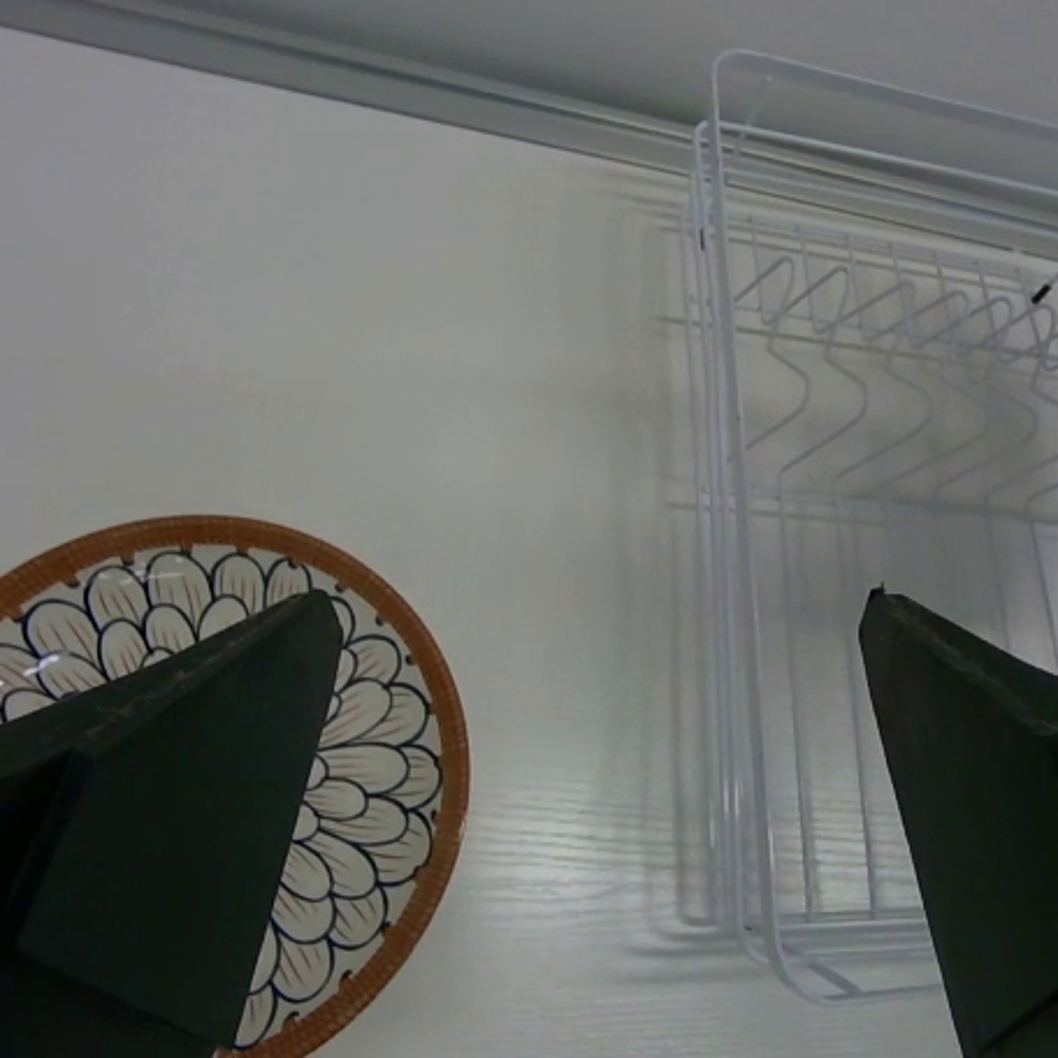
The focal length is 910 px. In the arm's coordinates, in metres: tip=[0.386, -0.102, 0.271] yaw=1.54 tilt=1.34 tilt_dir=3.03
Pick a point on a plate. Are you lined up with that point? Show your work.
Plate: pixel (395, 734)
Spot straight below the gripper: (442, 806)
Gap right in the picture: about -0.019 m
Gap up in the picture: about 0.029 m
Picture right, in the arm's axes = (cos(yaw), sin(yaw)) = (cos(1.54), sin(1.54)) = (0.031, 1.000)
Picture up, in the arm's axes = (-sin(yaw), cos(yaw)) = (-1.000, 0.031)
Move = gap right * picture right + gap up * picture up = -0.019 * (0.031, 1.000) + 0.029 * (-1.000, 0.031) = (-0.030, -0.018) m
New position = tip + move = (0.386, -0.102) + (-0.030, -0.018) = (0.356, -0.120) m
Length of the move = sqrt((-0.030)^2 + (-0.018)^2) = 0.035 m
Lined up (within 0.02 m)? 0.035 >= 0.02, so no
